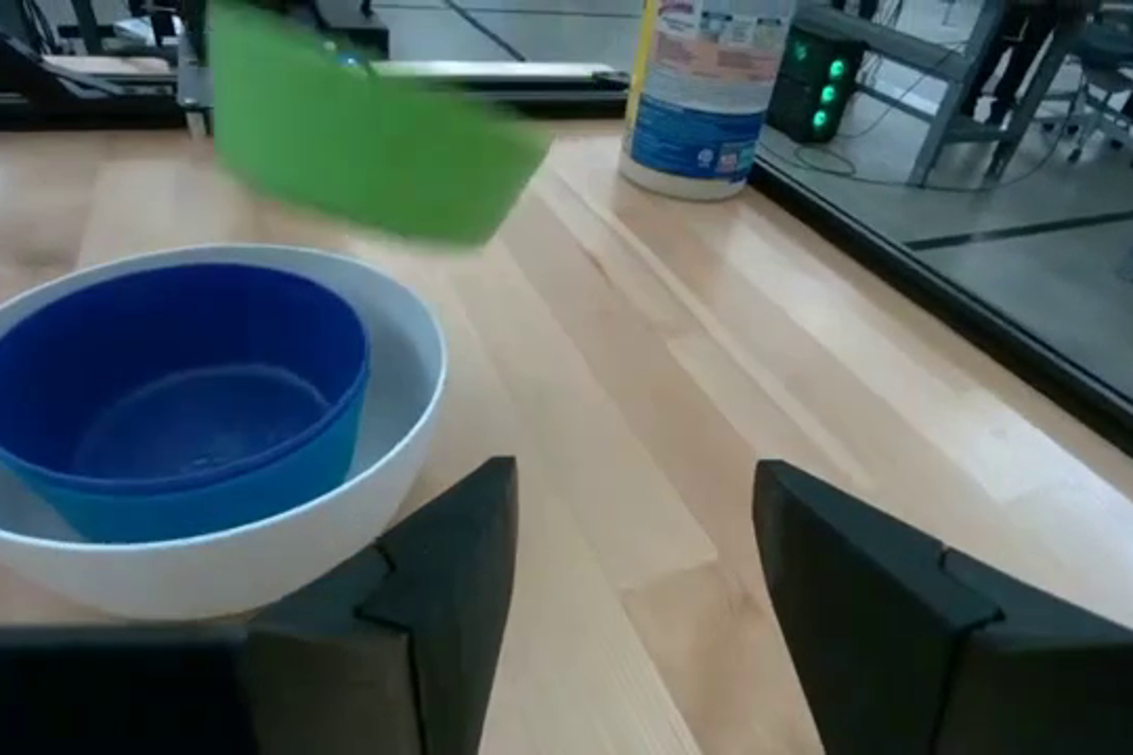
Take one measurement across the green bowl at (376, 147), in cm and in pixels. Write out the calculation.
Physical size ≈ 9.6 cm
Opposite edges: (214, 80), (511, 206)
Size in pixels = √((511 - 214)² + (206 - 80)²) = 323 px
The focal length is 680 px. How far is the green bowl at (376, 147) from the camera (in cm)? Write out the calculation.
Distance = focal length · physical size / size in pixels = 680 · 9.6 / 323 = 20.2 cm
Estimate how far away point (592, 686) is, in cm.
21.8
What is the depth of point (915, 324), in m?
0.429
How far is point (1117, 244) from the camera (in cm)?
294.9
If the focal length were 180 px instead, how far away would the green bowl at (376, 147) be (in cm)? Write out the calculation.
Distance = focal length · physical size / size in pixels = 180 · 9.6 / 323 = 5.3 cm
